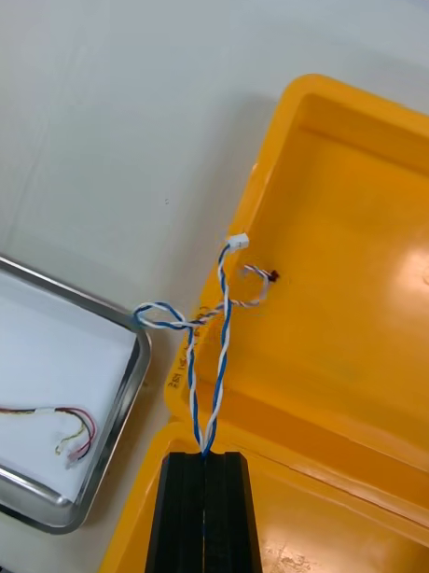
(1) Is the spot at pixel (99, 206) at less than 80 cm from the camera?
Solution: yes
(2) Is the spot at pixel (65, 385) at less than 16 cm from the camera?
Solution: no
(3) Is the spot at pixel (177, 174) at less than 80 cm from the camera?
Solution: yes
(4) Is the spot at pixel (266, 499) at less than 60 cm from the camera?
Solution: yes
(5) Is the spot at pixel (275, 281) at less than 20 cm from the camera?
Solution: no
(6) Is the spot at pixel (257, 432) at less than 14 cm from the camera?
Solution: no
